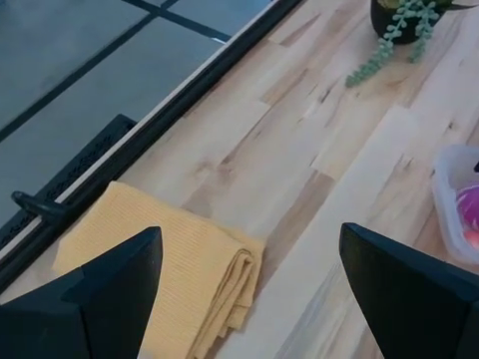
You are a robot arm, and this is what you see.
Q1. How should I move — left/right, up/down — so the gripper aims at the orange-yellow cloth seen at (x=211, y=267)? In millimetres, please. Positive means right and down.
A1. -18, 118

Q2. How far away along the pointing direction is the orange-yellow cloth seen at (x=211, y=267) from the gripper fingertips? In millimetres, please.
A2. 154

